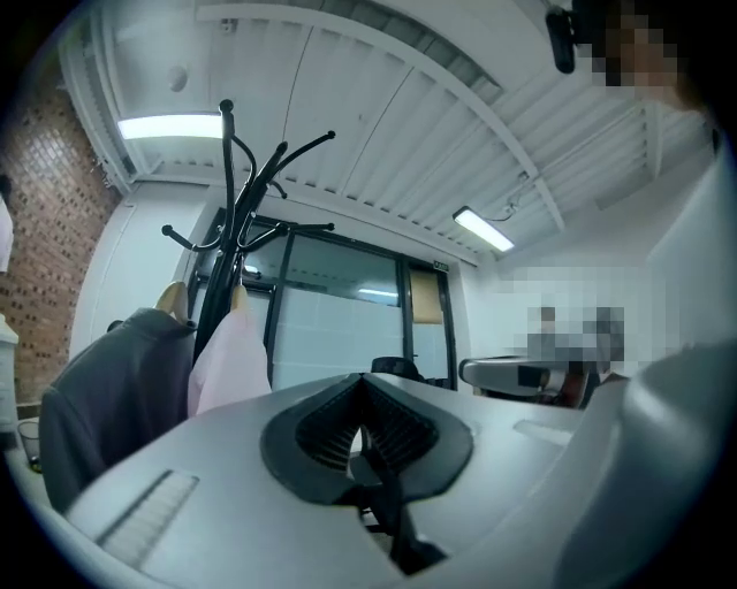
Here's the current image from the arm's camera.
From the camera, how far is the point at (377, 160)?
[1] 2.54 metres [2] 1.47 metres [3] 0.49 metres [4] 0.85 metres
2

camera to the point at (453, 262) longer than camera to the point at (235, 274)?
[1] No [2] Yes
2

which one is more distant the point at (371, 157) or the rack at (233, 220)
[1] the point at (371, 157) [2] the rack at (233, 220)
1

Depth to the point at (364, 266), please.
[1] 4.98 metres [2] 2.39 metres [3] 0.55 metres [4] 1.15 metres
2

If I'm looking through this camera, how far away is the point at (362, 290)?
[1] 2.26 metres [2] 1.16 metres
1

